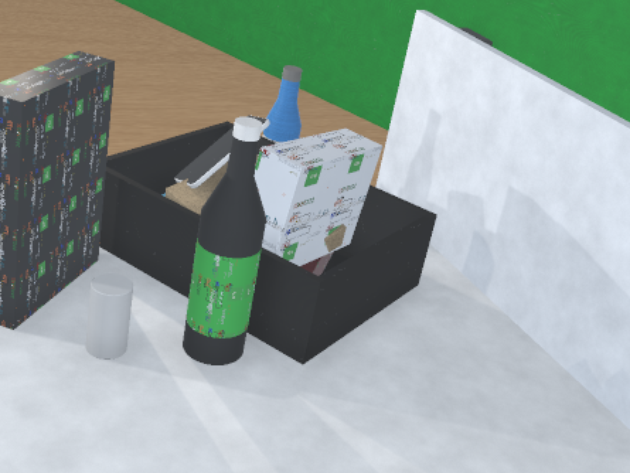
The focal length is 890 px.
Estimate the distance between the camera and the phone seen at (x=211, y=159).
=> 1292 millimeters
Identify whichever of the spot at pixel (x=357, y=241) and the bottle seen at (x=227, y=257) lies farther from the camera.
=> the spot at pixel (x=357, y=241)
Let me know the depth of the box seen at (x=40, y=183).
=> 1022 millimeters
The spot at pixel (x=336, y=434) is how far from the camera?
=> 1008 millimeters
